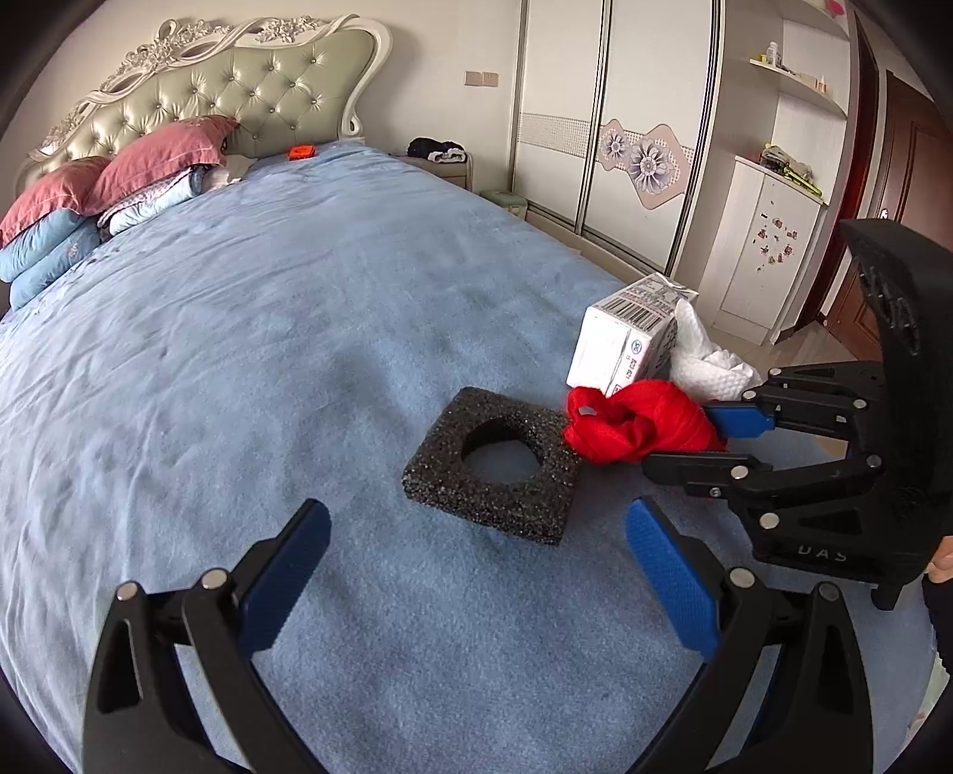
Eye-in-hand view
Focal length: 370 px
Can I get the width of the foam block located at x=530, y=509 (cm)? About 6.4 cm
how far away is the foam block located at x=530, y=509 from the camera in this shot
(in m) About 0.129 m
